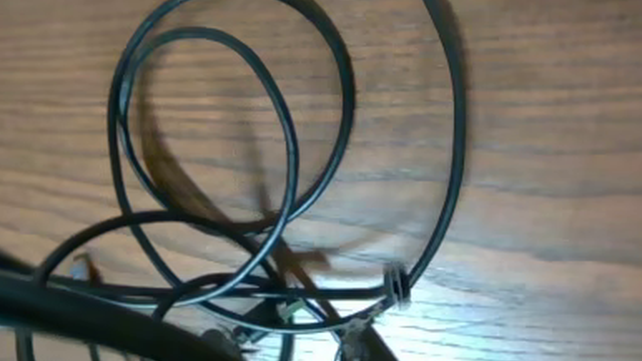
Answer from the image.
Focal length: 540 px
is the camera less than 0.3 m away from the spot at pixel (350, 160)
Yes
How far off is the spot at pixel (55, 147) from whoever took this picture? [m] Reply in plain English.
The spot at pixel (55, 147) has a depth from the camera of 0.282 m.
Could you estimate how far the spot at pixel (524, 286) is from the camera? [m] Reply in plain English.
The spot at pixel (524, 286) appears at a camera distance of 0.226 m.
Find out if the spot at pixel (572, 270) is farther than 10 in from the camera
No
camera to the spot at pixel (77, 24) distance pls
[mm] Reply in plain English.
Relative to the camera, the spot at pixel (77, 24) sits at a depth of 268 mm.
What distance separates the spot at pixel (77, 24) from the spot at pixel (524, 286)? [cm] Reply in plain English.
The distance from the spot at pixel (77, 24) to the spot at pixel (524, 286) is 24.5 cm.
